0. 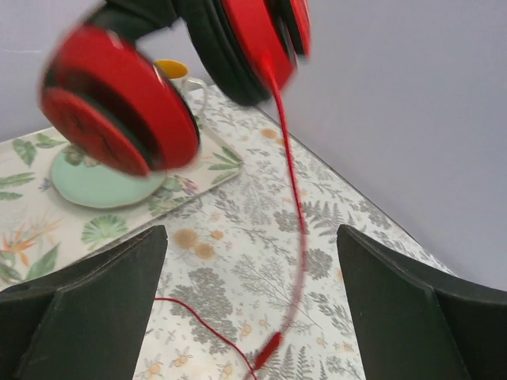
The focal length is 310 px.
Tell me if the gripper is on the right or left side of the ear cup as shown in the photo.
Right.
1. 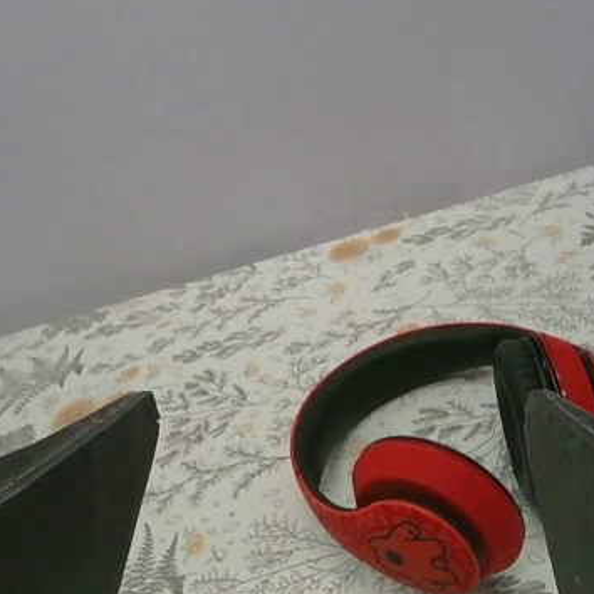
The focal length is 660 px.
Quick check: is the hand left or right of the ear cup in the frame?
Left.
